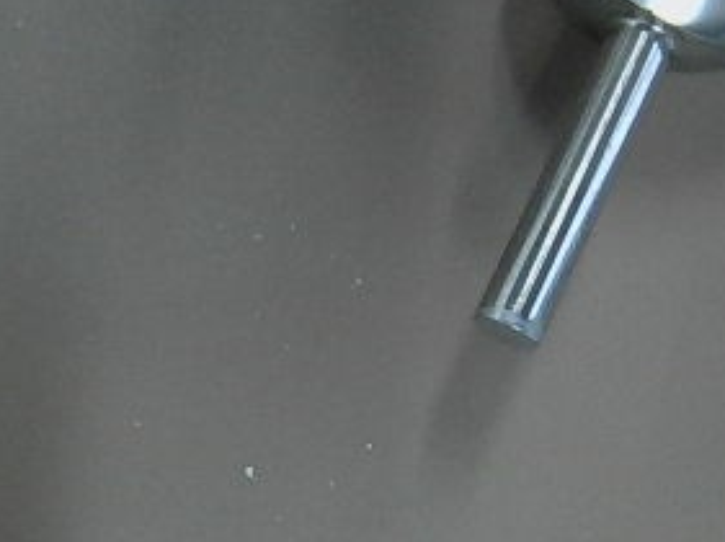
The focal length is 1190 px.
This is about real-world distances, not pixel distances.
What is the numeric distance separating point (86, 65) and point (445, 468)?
162 millimetres

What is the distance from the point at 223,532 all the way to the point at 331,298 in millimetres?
78

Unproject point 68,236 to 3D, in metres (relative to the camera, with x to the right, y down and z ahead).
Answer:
(-0.087, -0.010, 0.351)

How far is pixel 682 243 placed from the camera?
0.38m

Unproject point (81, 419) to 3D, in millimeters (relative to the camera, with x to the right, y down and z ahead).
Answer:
(-83, 44, 346)

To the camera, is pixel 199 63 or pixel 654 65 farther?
pixel 199 63

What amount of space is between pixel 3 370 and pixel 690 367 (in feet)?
0.69

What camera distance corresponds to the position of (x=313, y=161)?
0.36 m

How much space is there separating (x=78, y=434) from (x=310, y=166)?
10.6cm

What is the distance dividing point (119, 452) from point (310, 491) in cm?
5.8

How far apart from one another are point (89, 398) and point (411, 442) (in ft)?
0.32

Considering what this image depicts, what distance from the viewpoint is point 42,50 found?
0.35 meters

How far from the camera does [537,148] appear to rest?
1.232 ft

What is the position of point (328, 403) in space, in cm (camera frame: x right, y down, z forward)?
(-1.0, 4.0, 35.8)

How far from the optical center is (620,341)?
0.37 metres

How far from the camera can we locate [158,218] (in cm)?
35.5

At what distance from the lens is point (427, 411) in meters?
0.36

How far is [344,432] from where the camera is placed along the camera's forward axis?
357 mm

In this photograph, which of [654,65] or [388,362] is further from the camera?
[388,362]

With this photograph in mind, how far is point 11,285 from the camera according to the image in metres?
0.35
